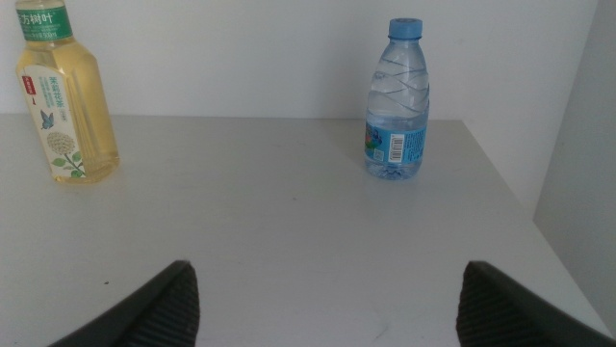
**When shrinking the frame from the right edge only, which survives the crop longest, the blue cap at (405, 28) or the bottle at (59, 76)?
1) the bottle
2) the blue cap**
1

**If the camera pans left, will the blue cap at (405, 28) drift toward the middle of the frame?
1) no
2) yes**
1

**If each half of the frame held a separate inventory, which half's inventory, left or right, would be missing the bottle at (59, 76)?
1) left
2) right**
2

